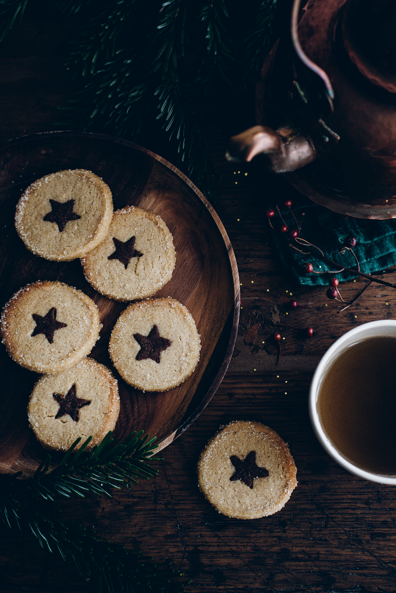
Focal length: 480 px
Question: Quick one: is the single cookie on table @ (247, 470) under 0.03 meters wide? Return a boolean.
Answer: False

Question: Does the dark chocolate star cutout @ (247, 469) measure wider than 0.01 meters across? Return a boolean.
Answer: True

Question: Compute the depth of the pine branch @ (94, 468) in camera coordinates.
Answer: The scene depth at the pine branch @ (94, 468) is 0.221 meters.

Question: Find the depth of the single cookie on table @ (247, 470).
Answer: The single cookie on table @ (247, 470) appears at a camera distance of 0.268 meters.

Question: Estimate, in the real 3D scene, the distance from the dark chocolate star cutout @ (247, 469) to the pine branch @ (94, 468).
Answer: The estimated distance from the pine branch @ (94, 468) to the dark chocolate star cutout @ (247, 469) is 0.091 meters.

